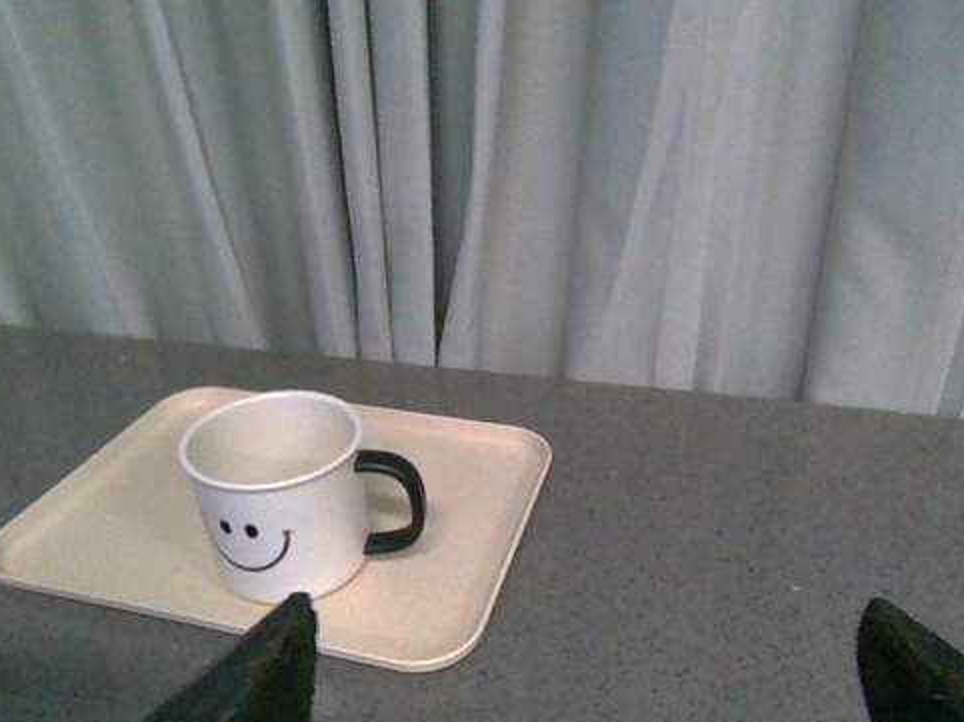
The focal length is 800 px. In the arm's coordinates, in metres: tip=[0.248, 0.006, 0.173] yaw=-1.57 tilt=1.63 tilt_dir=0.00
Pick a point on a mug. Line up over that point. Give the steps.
Mug: pixel (275, 463)
Spot straight below the gripper: below the picture
Gap right in the picture ≈ -0.160 m
Gap up in the picture ≈ 0.343 m
Picture right, in the arm's axes = (cos(yaw), sin(yaw)) = (cos(-1.57), sin(-1.57)) = (0.001, -1.000)
Picture up, in the arm's axes = (-sin(yaw), cos(yaw)) = (1.000, 0.001)
Move = gap right * picture right + gap up * picture up = -0.160 * (0.001, -1.000) + 0.343 * (1.000, 0.001) = (0.343, 0.160) m
New position = tip + move = (0.248, 0.006) + (0.343, 0.160) = (0.591, 0.166) m
Length of the move = sqrt(0.343^2 + 0.160^2) = 0.378 m
Lined up before the move (within 0.02 m)? 0.378 >= 0.02, so no
